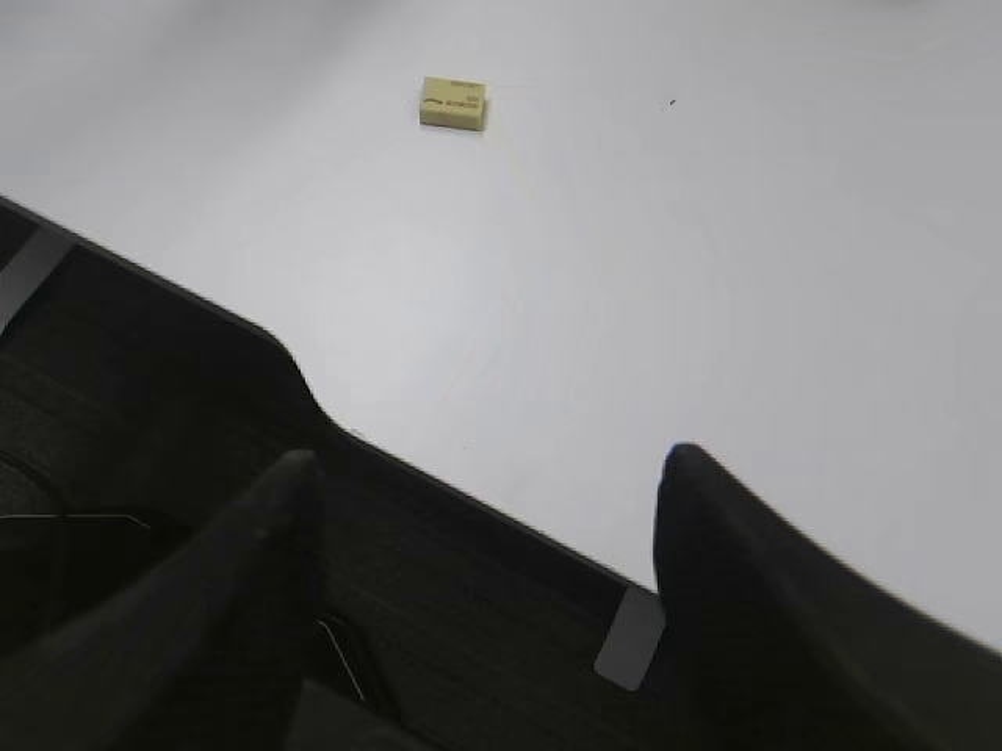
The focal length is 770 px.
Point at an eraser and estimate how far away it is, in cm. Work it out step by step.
Pixel: (450, 102)
Edges: (421, 100), (484, 108)
Size in pixels = √((484 - 421)² + (108 - 100)²) = 64 px
Real size ≈ 3.2 cm
Distance from the camera = focal length × real size / size in pixels = 770 × 3.2 / 64 = 38.5 cm
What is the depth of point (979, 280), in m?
0.371
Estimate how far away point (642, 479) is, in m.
0.325
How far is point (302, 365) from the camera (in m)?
0.336
